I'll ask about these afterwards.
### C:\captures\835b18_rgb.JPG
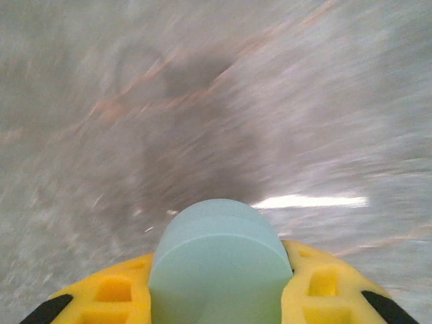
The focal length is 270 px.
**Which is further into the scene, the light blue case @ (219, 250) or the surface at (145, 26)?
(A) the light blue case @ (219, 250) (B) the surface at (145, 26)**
B

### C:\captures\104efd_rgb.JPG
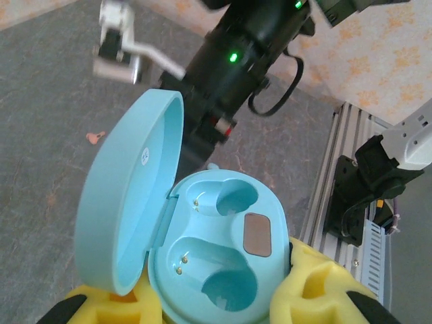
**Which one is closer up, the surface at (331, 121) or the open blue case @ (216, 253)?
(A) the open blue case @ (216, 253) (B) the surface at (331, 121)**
A

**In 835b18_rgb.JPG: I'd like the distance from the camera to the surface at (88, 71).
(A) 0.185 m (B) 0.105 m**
B

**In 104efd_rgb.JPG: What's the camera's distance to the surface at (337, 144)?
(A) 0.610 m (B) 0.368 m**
A

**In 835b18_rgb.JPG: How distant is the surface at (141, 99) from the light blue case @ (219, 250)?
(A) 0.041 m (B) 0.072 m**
B

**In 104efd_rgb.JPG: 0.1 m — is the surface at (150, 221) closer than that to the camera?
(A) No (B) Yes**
B

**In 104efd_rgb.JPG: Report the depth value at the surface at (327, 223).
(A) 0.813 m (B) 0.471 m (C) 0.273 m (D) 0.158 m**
B

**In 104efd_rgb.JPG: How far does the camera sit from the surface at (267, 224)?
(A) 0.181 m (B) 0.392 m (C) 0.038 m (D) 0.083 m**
D

